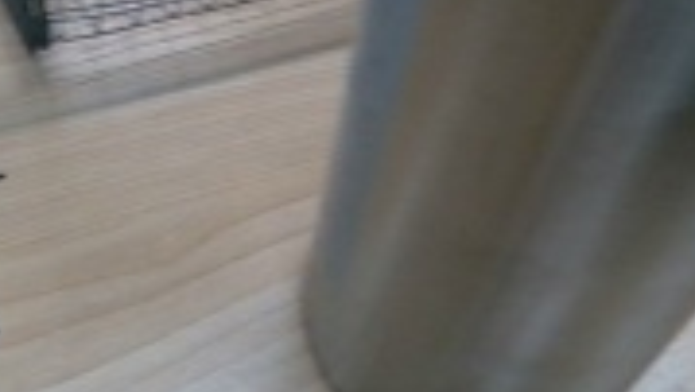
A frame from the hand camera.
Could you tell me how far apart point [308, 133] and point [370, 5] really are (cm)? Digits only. 12.6
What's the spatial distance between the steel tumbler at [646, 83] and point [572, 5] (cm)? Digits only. 1.5
